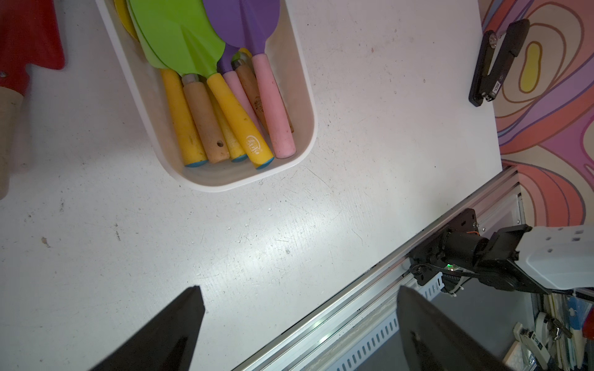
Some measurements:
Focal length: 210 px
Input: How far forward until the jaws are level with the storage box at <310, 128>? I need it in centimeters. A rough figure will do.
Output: About 17 centimeters
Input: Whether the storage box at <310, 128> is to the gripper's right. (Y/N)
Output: Y
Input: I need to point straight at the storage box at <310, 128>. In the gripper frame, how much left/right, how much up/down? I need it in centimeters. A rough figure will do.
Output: 1 centimeter to the right; 3 centimeters up
